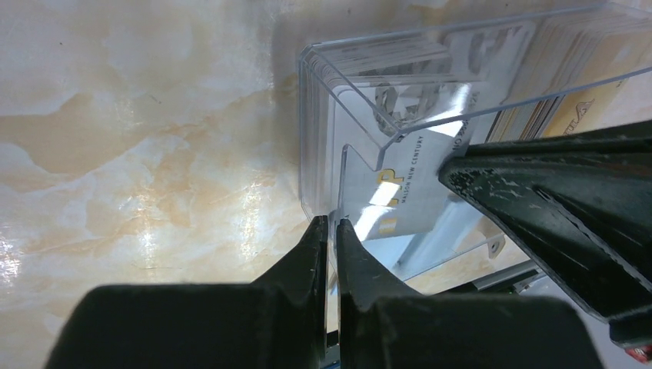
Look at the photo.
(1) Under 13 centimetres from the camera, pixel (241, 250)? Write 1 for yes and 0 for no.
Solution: 0
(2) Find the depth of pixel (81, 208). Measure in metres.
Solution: 0.129 metres from the camera.
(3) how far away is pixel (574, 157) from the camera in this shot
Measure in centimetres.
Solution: Estimated at 11.1 centimetres.
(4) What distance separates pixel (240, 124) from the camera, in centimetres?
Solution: 13.7 centimetres, roughly.
